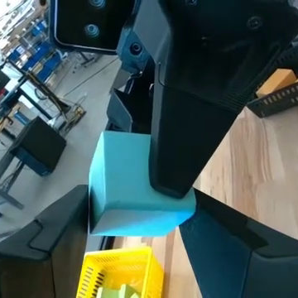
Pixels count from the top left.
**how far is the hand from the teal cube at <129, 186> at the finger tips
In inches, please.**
1.1 inches

